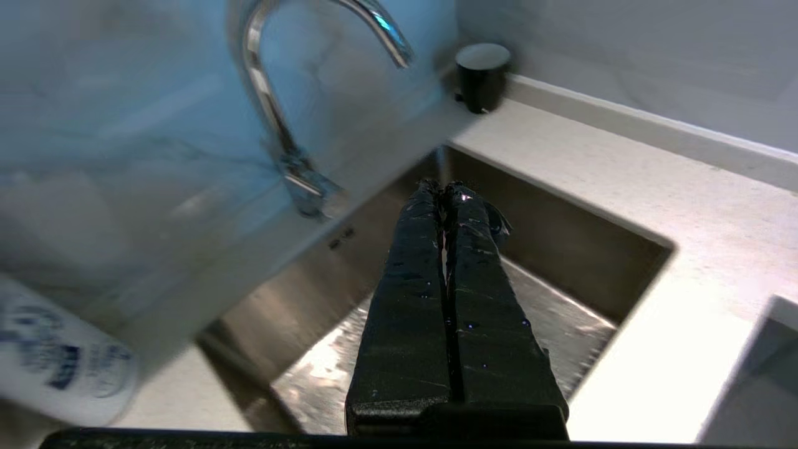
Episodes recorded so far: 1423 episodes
What's the overall length of the small black cup @ <481, 75> (inches)?

4.6 inches

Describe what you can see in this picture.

A black gripper reaches over a metal sink set in a pale speckled counter, with a curved chrome tap, a small black cup in the corner and a white printed container at the left.

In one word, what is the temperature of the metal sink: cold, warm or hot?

Unknown

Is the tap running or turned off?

It looks turned off

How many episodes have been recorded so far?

So far, 1423 episodes have been recorded.

Can I get the width of the small black cup @ <481, 75> (inches)?

3.3 inches

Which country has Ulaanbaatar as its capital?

Mongolia

